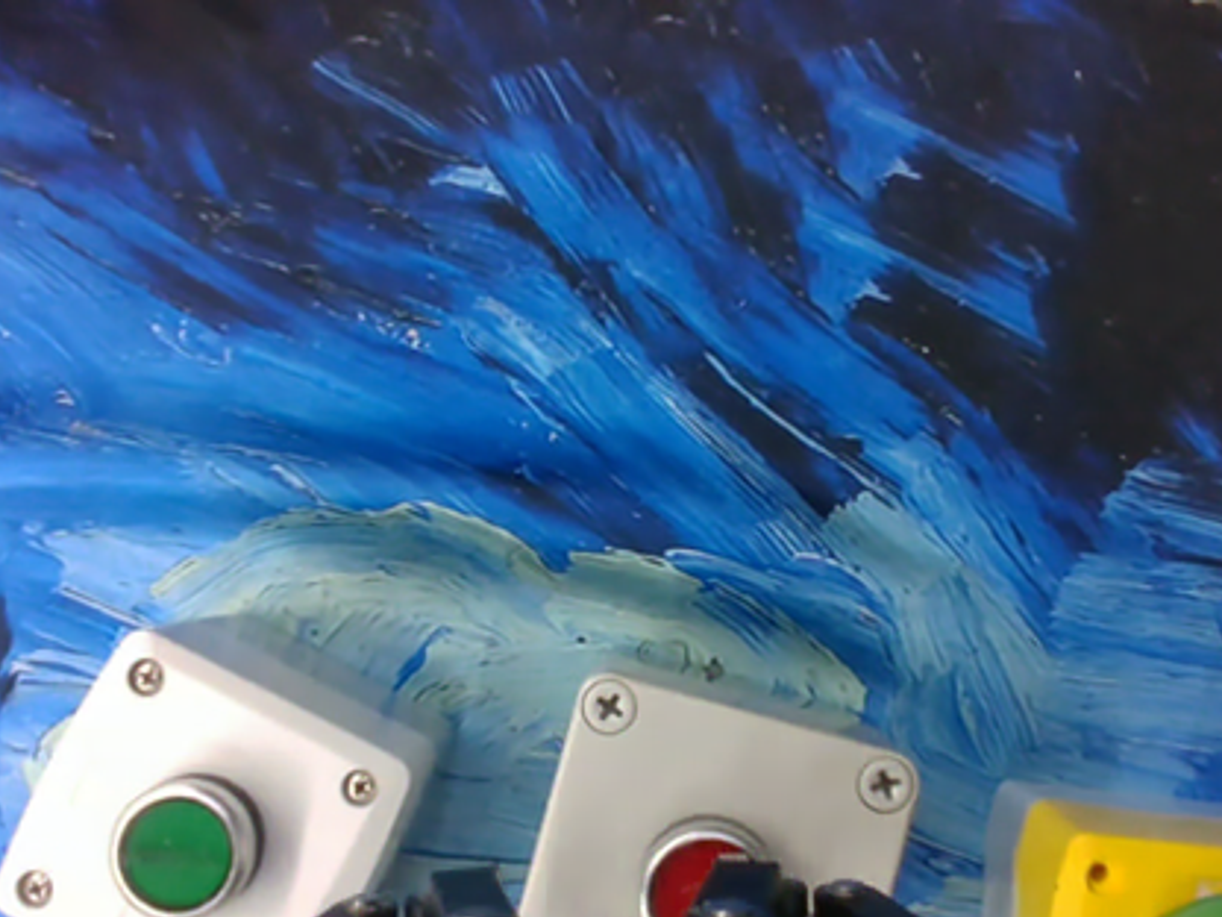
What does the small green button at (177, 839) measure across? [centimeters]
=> about 2.3 cm
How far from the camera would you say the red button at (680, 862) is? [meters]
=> about 0.259 m
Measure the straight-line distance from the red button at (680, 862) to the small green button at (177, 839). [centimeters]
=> about 10.2 cm
